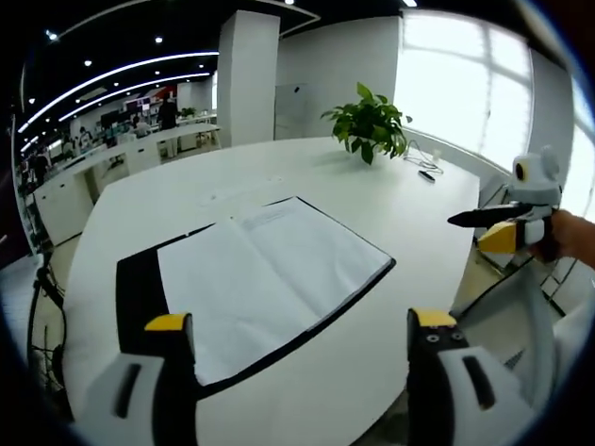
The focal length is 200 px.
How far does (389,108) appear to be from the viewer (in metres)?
0.715

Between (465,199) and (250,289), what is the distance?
947mm

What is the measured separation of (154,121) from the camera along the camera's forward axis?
129.00 inches

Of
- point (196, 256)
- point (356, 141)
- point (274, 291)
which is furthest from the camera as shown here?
point (356, 141)

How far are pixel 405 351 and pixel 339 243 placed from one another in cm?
22.6

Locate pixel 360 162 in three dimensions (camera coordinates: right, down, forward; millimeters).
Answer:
(301, -289, 885)

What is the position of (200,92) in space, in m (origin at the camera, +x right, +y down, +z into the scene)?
(-3.260, -4.343, 4.993)

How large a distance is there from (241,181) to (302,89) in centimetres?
297.9

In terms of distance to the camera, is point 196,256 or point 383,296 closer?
point 383,296

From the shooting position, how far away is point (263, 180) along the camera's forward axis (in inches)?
25.10

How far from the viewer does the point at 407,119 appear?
74.2 cm

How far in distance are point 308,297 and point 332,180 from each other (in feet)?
1.580

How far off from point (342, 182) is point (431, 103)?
6.778ft

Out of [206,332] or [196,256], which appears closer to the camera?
[206,332]

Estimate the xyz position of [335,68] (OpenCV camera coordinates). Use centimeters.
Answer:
(55.4, -231.6, 226.7)

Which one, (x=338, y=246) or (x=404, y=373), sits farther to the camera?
(x=338, y=246)

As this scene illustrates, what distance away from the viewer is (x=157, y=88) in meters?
3.989

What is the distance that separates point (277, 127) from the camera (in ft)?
11.607

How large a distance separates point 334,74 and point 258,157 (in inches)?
99.61

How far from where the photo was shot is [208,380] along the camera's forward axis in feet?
0.529

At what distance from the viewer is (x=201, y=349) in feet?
0.636

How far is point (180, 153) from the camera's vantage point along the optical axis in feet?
12.445

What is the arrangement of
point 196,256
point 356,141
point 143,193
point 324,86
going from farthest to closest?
point 324,86, point 356,141, point 143,193, point 196,256
